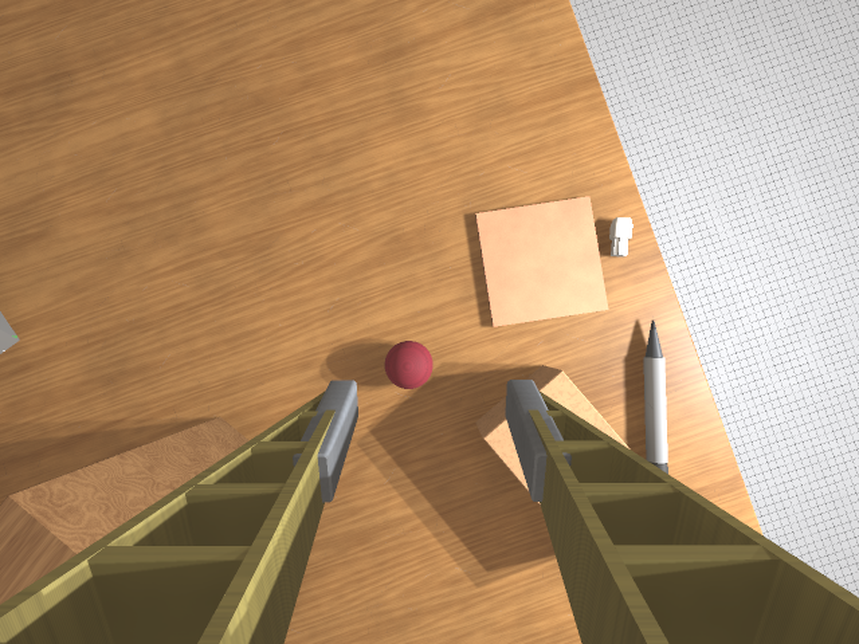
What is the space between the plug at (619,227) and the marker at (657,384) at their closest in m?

0.060 meters

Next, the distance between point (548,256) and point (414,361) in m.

0.151 meters

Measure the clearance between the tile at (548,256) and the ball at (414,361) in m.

0.061 meters

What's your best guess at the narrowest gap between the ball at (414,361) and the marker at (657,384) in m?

0.184 meters

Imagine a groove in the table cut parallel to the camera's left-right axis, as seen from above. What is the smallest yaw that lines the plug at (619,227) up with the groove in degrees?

84 deg

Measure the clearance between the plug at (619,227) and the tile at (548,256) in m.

0.011 meters

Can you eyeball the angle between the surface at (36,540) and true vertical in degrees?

90 deg

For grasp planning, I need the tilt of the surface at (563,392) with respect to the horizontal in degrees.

0 deg

